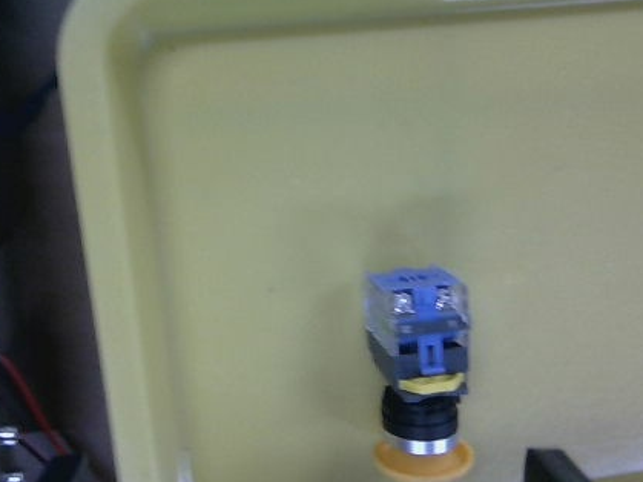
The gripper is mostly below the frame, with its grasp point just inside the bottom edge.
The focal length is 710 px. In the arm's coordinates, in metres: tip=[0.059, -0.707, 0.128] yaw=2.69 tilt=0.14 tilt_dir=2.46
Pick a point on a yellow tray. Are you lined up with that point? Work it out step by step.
Yellow tray: pixel (501, 105)
Spot straight below the gripper: (239, 324)
Error right in the picture ≈ 0.103 m
Error up in the picture ≈ 0.084 m
Picture right, in the arm's axes = (cos(yaw), sin(yaw)) = (cos(2.69), sin(2.69)) = (-0.900, 0.436)
Picture up, in the arm's axes = (-sin(yaw), cos(yaw)) = (-0.436, -0.900)
Move = error right × picture right + error up × picture up = 0.103 × (-0.900, 0.436) + 0.084 × (-0.436, -0.900) = (-0.129, -0.031) m
Goal = tip + move = (0.059, -0.707) + (-0.129, -0.031) = (-0.070, -0.738) m
Distance to move = √((-0.129)² + (-0.031)²) = 0.133 m
Lined up (within 0.02 m)? 0.133 ≥ 0.02, so no
